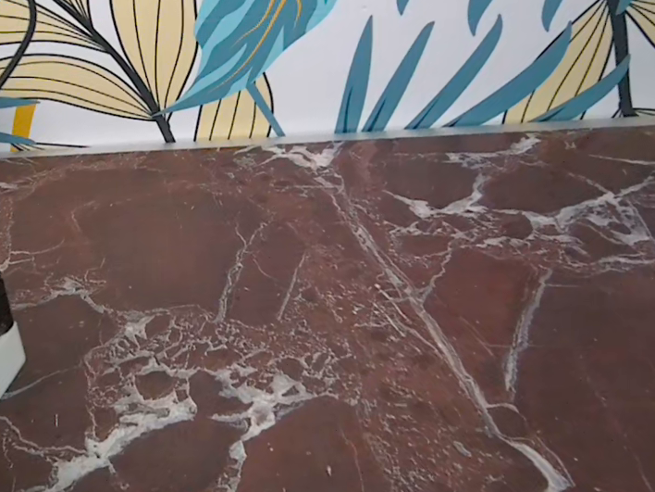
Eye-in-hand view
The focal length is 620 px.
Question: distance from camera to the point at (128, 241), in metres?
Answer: 0.483

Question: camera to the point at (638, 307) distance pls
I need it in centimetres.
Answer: 50.4

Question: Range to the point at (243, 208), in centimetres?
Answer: 53.0

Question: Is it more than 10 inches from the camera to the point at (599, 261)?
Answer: yes

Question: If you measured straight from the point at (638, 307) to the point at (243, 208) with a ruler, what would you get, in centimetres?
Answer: 26.9

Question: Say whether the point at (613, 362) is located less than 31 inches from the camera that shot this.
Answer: yes

